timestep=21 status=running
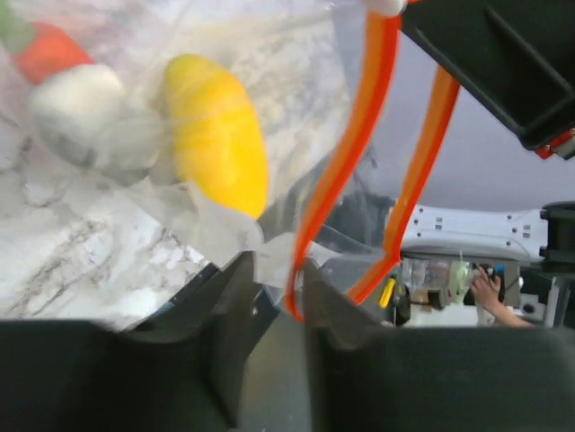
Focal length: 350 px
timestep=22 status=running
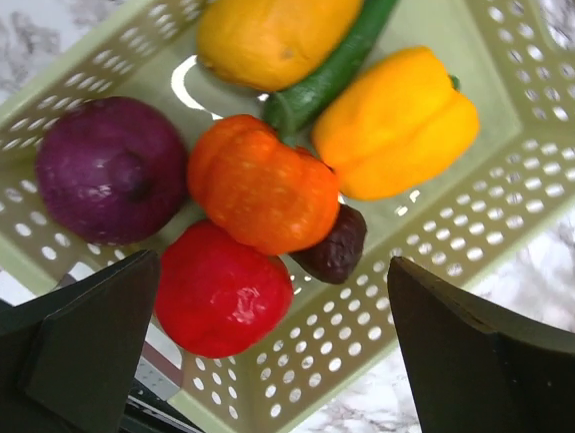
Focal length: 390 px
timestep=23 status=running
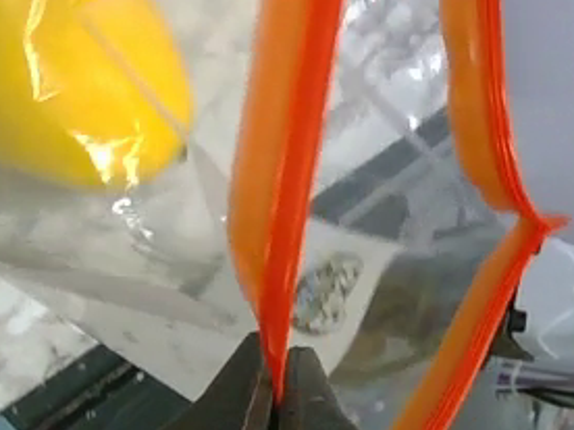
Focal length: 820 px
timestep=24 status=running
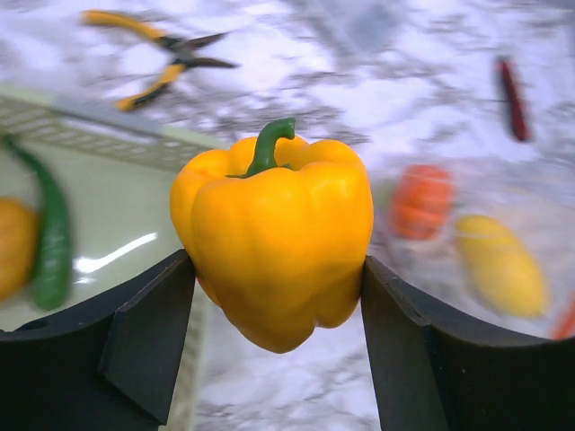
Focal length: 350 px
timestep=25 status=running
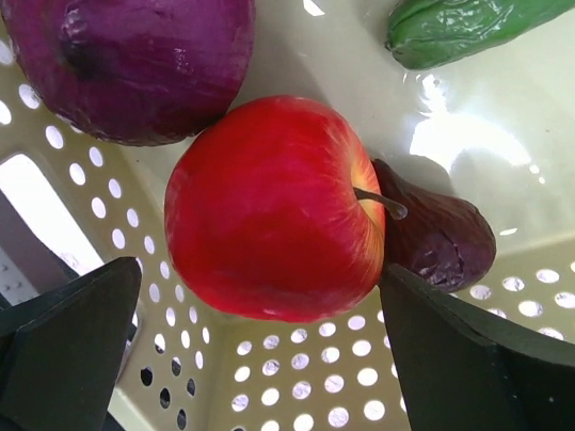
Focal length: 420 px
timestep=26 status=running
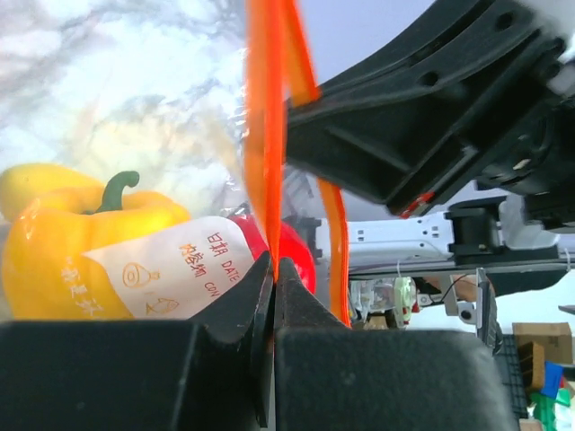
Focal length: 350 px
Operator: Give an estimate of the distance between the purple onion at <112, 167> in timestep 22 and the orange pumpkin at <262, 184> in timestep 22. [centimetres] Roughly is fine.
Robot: Approx. 7cm.
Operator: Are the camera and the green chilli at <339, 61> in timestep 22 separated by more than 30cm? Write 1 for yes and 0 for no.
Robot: 0
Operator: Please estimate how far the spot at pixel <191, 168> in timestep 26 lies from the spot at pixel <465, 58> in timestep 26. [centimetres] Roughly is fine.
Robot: Approx. 45cm.
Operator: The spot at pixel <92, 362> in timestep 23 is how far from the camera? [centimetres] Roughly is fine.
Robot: Approx. 41cm.
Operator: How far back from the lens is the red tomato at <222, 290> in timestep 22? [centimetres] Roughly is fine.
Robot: Approx. 20cm.
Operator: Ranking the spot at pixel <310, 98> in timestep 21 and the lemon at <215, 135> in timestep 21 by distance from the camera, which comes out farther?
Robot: The spot at pixel <310, 98> in timestep 21.
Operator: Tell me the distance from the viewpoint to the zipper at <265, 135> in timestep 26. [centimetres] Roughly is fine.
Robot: Approx. 14cm.
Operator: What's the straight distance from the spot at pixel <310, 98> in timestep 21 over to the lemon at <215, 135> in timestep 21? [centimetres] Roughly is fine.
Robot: Approx. 45cm.
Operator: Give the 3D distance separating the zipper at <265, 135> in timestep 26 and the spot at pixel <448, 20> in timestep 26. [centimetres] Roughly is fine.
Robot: Approx. 9cm.
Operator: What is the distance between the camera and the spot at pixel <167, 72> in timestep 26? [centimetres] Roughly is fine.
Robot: Approx. 51cm.
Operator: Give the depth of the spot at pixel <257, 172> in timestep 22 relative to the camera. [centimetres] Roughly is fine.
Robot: Approx. 18cm.
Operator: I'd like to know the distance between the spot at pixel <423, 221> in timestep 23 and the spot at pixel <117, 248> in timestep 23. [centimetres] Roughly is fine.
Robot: Approx. 35cm.
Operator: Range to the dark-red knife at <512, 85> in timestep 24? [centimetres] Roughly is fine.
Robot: Approx. 60cm.
